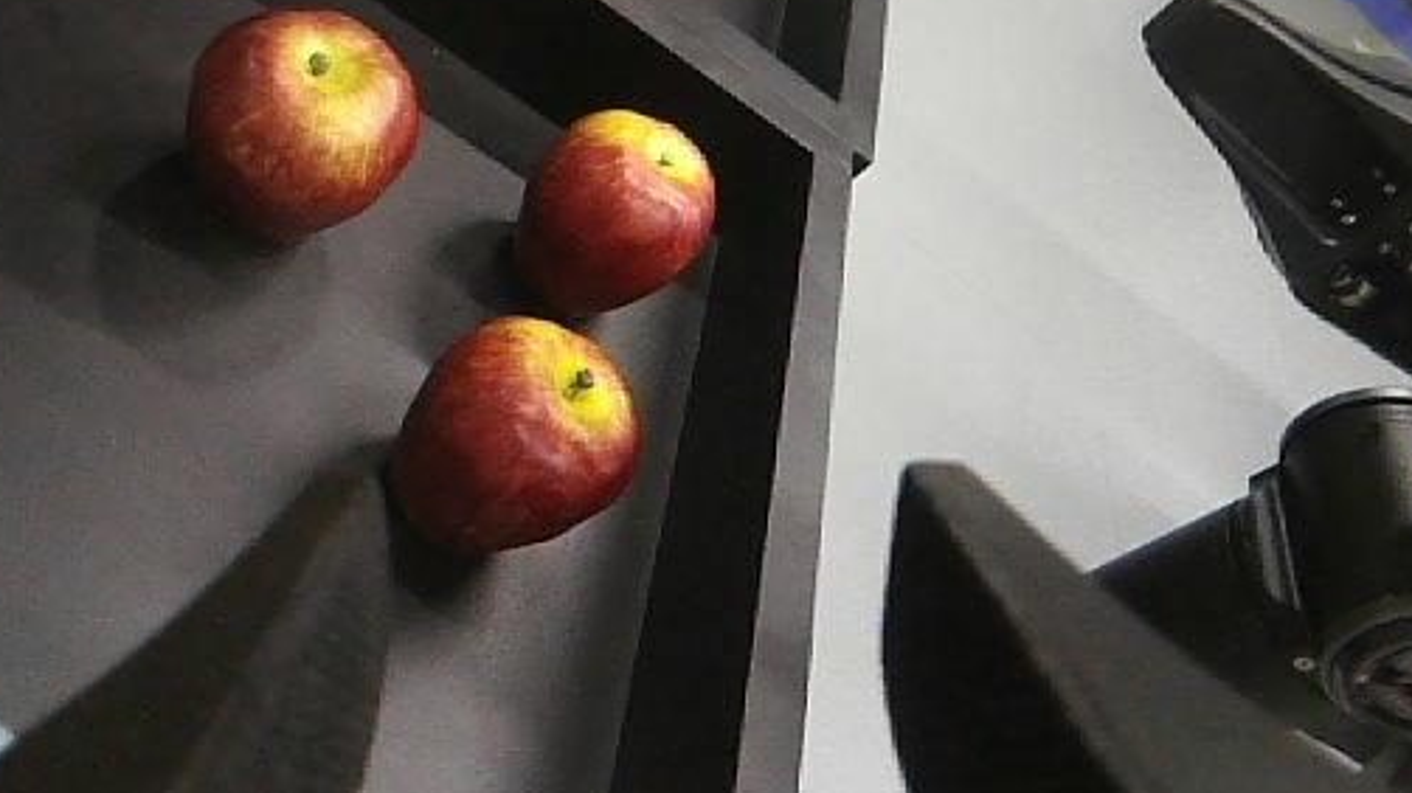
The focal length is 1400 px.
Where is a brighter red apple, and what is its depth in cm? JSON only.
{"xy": [305, 111], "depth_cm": 47.1}
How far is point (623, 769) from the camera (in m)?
0.471
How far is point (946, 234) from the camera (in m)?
2.322
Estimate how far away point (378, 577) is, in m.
0.108
